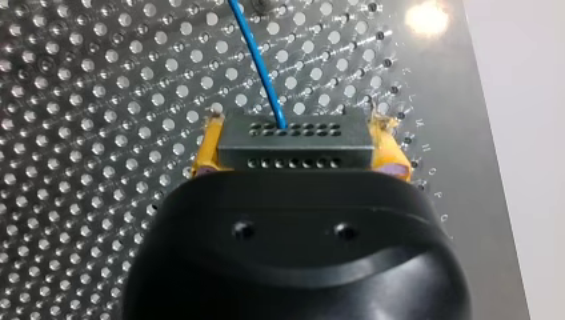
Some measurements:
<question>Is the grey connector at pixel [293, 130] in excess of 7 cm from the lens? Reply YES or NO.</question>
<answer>YES</answer>
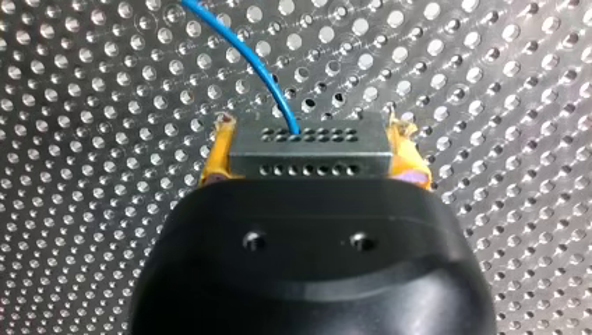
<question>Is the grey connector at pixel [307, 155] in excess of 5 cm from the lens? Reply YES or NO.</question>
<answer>YES</answer>
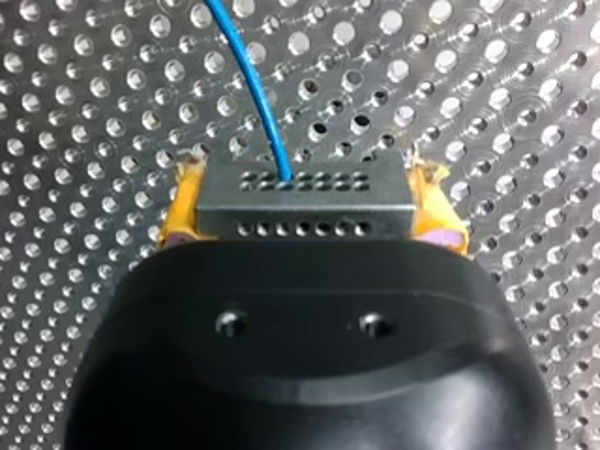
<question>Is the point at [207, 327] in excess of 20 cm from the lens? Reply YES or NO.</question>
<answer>NO</answer>
